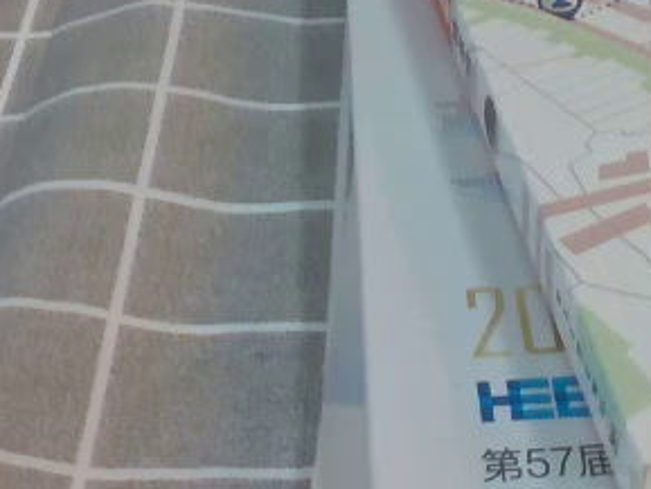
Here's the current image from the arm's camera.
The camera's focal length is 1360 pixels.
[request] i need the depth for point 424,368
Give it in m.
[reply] About 0.268 meters
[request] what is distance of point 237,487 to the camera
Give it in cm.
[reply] About 27.0 centimeters
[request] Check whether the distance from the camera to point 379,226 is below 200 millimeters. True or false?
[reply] False
